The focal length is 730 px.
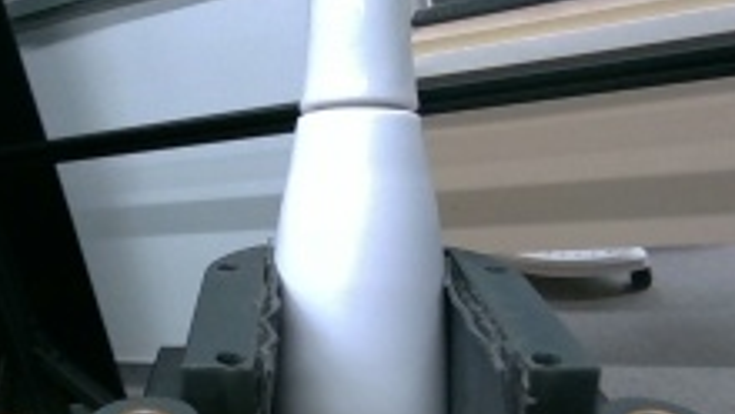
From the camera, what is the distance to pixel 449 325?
0.103 metres

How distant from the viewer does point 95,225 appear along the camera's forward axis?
1629 mm

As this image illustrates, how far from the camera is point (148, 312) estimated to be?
167.0 cm

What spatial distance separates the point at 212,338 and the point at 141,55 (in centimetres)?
152.2

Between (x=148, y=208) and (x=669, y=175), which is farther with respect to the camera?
(x=148, y=208)

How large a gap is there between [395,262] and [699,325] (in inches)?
65.70

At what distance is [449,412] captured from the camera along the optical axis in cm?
10.2

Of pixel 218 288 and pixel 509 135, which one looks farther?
pixel 509 135

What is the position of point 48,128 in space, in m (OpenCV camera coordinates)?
(-0.733, -0.181, 1.618)

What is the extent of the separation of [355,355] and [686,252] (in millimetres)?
2003

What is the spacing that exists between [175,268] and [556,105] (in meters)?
0.876

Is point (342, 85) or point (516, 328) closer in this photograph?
point (516, 328)

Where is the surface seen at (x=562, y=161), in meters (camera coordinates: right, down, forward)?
(0.330, -0.075, 1.291)

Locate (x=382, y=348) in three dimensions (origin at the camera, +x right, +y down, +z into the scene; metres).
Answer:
(0.002, 0.018, 0.094)

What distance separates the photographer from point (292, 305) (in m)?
0.097

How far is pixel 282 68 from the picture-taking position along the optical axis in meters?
1.425

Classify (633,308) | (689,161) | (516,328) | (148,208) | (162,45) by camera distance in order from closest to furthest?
(516,328), (689,161), (162,45), (148,208), (633,308)

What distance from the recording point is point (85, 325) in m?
1.633

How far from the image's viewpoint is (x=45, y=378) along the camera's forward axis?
155.5 centimetres

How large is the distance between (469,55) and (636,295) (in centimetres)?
87.3

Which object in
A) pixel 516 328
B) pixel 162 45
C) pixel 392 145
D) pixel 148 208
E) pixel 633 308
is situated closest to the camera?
pixel 516 328

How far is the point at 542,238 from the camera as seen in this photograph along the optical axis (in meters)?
1.359

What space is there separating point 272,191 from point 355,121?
1383 mm
